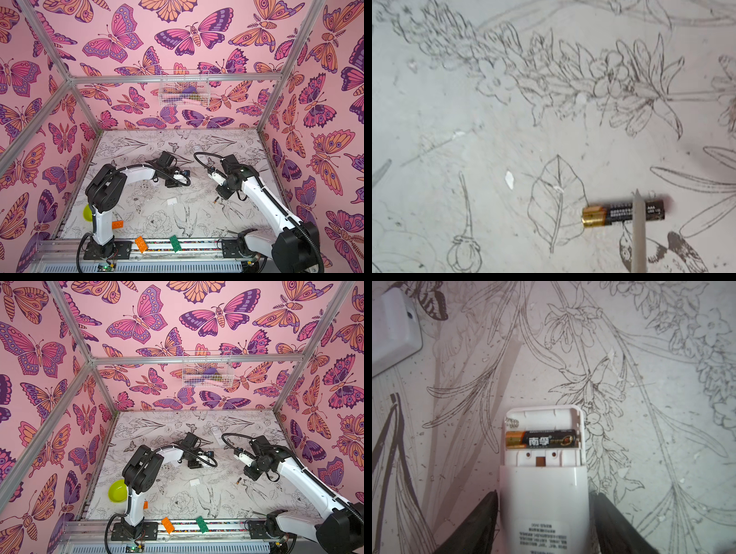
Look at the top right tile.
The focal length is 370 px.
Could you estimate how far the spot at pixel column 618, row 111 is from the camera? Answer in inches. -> 7.5 in
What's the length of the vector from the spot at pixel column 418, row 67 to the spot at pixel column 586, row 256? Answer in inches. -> 4.9 in
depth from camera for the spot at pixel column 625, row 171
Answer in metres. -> 0.192 m
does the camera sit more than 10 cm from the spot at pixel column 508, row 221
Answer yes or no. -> yes
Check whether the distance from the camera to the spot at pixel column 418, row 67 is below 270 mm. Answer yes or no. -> yes
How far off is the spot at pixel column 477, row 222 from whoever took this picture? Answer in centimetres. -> 21.3 cm
